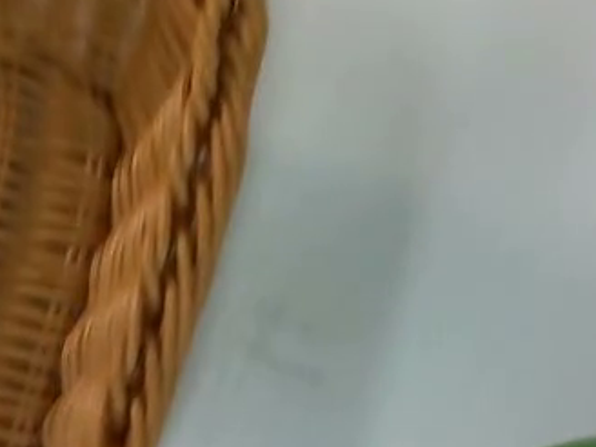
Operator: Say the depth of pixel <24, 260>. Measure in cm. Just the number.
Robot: 28
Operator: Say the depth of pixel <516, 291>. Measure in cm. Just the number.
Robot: 31
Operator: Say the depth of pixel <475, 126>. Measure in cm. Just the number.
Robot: 32
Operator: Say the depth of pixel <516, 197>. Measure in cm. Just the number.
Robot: 31
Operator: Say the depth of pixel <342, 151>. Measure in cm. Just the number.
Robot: 31
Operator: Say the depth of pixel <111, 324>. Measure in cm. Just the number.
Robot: 25
